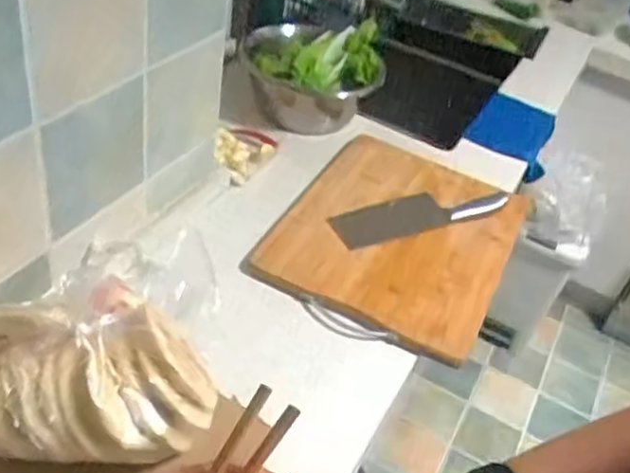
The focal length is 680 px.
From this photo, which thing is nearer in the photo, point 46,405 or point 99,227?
point 46,405

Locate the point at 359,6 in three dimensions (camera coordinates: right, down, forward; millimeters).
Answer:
(105, -545, 1597)

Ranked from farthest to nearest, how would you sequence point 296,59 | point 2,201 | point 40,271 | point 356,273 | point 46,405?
point 296,59
point 356,273
point 40,271
point 2,201
point 46,405

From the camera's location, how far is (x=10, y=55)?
55.7 centimetres

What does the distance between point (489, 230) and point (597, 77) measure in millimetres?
812

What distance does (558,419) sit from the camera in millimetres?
1843

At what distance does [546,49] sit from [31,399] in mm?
1452

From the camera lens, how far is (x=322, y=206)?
977 millimetres

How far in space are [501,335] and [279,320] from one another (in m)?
1.202

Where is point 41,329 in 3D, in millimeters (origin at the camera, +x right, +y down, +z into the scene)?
(-246, 83, 602)

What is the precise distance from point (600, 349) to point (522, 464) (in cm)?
178.5

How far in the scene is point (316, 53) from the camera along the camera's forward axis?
1214 mm

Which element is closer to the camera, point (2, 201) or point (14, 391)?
point (14, 391)

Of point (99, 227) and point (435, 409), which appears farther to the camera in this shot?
point (435, 409)

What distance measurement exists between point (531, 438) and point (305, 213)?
3.765 feet

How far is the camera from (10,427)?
575mm

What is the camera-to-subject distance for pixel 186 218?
0.912m

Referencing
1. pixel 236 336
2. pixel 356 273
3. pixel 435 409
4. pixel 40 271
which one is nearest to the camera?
pixel 40 271

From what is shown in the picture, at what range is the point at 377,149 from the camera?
109.9 cm

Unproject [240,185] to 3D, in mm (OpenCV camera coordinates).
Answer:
(-113, -77, 1013)

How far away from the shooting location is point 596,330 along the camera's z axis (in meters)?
2.095

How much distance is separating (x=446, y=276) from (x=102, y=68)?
1.665 ft

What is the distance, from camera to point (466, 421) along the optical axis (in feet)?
5.754
